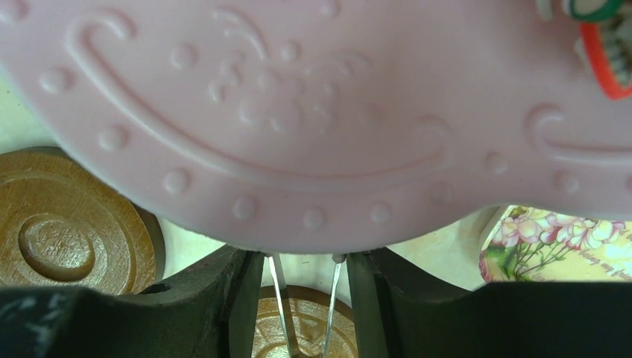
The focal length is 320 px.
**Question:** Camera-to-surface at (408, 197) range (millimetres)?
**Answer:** Its depth is about 65 mm.

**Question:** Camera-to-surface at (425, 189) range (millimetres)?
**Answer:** Its depth is about 64 mm.

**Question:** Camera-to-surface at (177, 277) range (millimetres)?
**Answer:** Its depth is about 83 mm.

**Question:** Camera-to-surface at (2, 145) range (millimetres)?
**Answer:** Its depth is about 162 mm.

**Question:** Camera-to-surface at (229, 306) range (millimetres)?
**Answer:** Its depth is about 77 mm.

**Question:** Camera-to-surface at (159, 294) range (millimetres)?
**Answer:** Its depth is about 66 mm.

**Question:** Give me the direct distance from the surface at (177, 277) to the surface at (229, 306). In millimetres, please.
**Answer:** Roughly 17 mm.

